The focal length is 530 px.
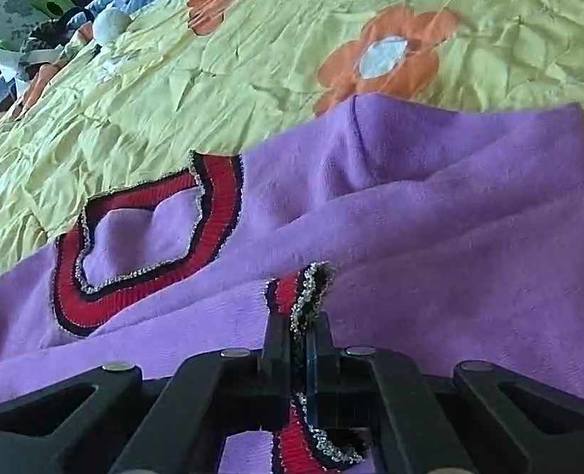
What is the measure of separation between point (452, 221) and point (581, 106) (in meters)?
0.07

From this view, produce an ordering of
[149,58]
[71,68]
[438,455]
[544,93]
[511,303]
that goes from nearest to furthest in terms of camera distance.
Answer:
1. [438,455]
2. [511,303]
3. [544,93]
4. [149,58]
5. [71,68]

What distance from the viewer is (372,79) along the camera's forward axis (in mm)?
283

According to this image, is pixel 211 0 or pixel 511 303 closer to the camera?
pixel 511 303

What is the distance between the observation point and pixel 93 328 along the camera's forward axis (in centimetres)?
28.3

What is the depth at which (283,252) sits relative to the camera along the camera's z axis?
219mm

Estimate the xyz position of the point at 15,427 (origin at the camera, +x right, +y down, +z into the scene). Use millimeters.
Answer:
(-42, 30, 71)

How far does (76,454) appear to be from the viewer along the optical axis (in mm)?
64

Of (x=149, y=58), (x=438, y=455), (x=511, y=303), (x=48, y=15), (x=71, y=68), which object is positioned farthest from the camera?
(x=48, y=15)

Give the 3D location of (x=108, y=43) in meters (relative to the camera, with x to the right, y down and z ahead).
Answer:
(-0.261, -0.270, 0.690)

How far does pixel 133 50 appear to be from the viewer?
60.4cm

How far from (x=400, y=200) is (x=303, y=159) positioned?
72 mm

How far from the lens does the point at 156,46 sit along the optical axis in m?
0.56

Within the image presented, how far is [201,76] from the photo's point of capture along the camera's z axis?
1.395 feet

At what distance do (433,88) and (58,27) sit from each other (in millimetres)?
1066

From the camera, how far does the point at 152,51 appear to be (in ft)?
1.77

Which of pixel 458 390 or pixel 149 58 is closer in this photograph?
pixel 458 390

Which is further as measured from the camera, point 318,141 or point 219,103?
point 219,103

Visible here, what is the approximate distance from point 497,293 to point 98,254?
242mm

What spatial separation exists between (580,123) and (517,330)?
0.288 feet

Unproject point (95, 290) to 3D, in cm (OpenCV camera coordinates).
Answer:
(-11.4, 3.2, 29.6)

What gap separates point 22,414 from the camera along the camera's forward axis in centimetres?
7.3
